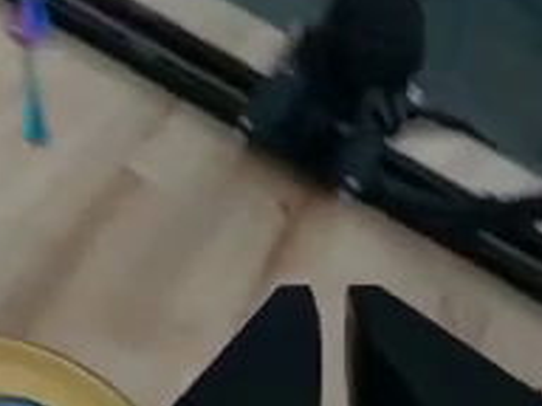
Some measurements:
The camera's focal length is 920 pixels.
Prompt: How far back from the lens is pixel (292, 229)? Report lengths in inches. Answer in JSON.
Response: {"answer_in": 31}

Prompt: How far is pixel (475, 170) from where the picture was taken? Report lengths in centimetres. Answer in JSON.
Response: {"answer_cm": 95}

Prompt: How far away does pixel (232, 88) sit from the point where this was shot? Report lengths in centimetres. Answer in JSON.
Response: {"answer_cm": 86}

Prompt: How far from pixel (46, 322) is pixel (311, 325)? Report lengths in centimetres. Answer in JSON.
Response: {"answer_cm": 55}

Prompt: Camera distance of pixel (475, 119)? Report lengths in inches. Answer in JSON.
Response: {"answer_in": 101}

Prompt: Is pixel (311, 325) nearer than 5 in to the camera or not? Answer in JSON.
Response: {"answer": true}

